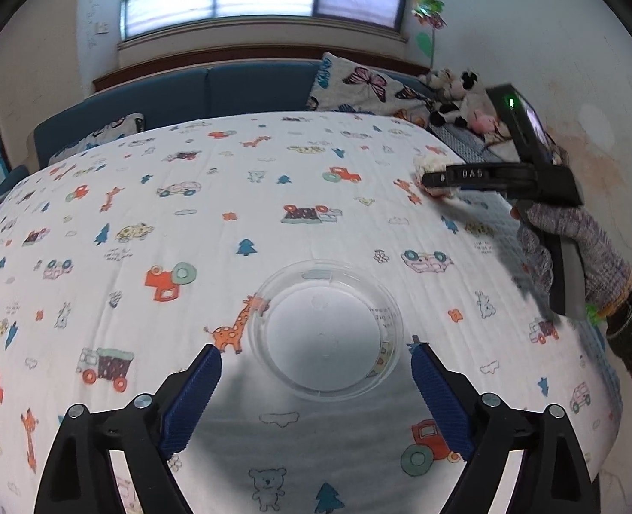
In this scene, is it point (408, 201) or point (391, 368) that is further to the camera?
point (408, 201)

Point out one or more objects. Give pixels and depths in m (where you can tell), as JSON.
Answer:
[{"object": "clear plastic bowl", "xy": [326, 329]}, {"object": "printed cloth", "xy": [186, 224], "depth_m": 0.222}]

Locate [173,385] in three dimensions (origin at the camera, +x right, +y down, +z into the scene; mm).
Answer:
(-51, 45, 76)

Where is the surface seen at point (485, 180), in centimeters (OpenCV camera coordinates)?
(14.5, -6.8, 18.7)

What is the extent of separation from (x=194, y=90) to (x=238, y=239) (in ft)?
3.643

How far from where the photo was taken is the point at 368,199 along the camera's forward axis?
0.273 m

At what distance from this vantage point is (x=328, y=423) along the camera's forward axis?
12.5 centimetres

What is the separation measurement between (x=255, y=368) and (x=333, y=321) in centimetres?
6.0

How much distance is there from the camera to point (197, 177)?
277 mm

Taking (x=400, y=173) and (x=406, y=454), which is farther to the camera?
(x=400, y=173)

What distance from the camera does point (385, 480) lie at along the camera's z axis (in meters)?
0.103

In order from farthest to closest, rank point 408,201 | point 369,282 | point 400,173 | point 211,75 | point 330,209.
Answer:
1. point 211,75
2. point 400,173
3. point 408,201
4. point 330,209
5. point 369,282

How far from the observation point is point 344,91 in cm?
97.8

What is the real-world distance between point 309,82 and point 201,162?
0.976 meters

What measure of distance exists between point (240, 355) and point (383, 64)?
1.705m

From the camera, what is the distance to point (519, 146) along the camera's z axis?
16.0cm

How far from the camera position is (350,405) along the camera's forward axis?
13.4cm

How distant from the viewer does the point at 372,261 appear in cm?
21.2
